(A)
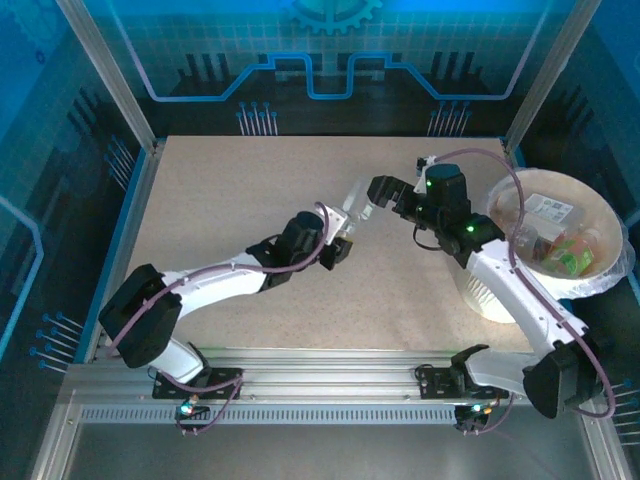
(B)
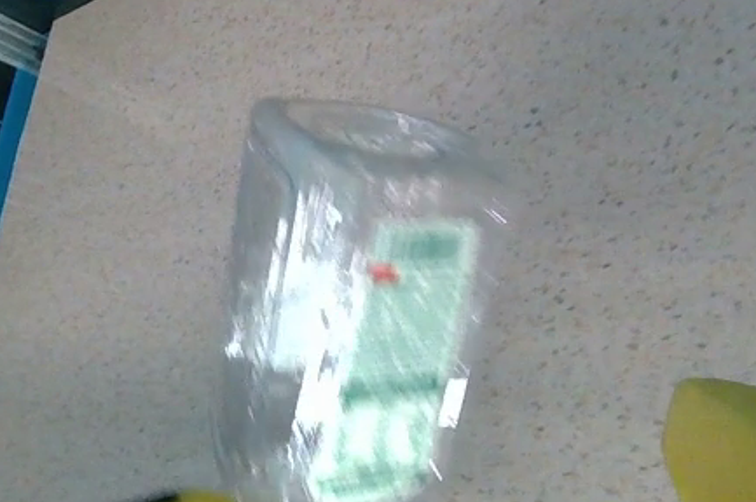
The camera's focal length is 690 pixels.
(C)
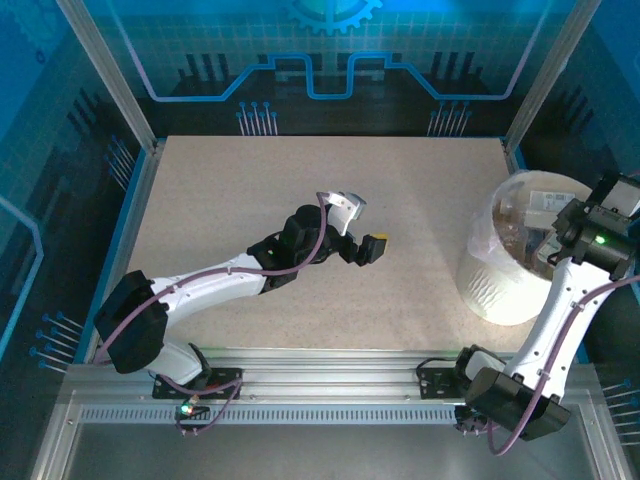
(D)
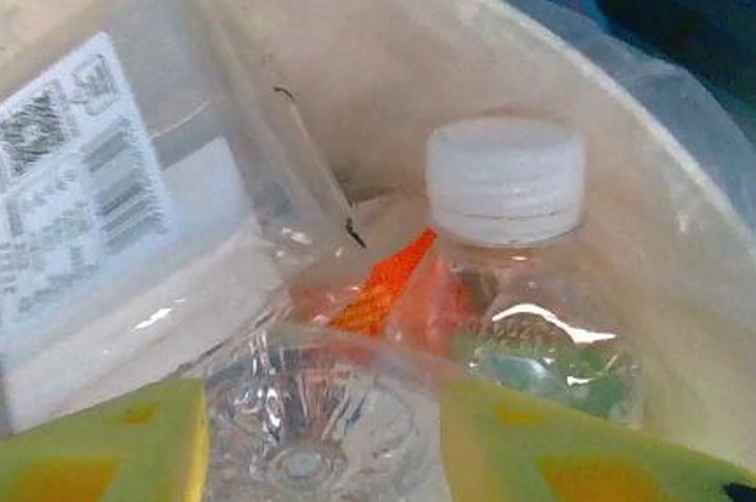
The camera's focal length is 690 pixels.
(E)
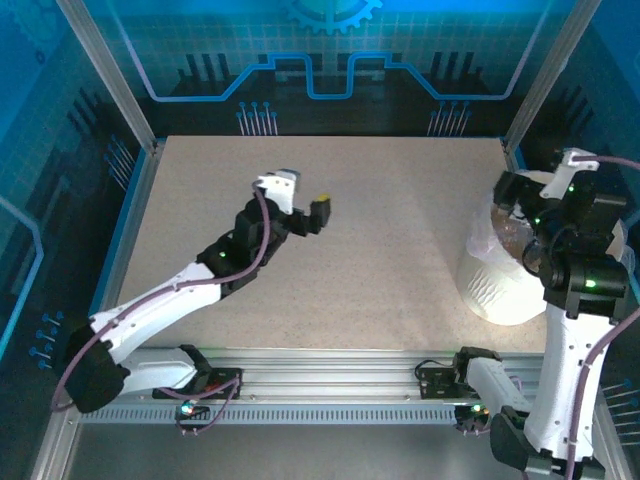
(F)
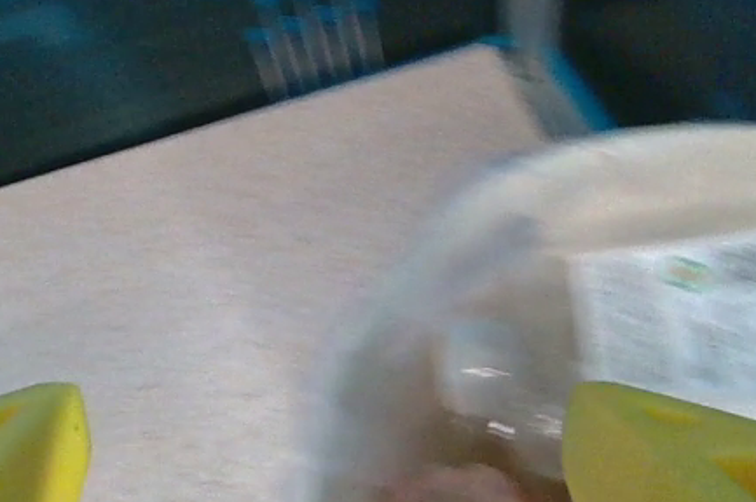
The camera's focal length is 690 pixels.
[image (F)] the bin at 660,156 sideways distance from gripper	130 millimetres to the right.
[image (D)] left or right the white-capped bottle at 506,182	Right.
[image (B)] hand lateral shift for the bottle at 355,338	7 millimetres to the right.
